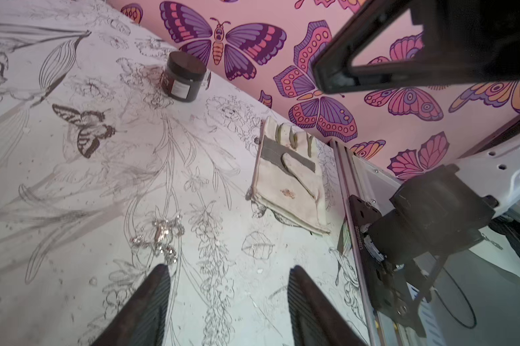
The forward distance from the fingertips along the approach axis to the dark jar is 337 millimetres.
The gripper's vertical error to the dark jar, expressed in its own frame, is 21 millimetres up.
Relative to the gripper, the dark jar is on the left.
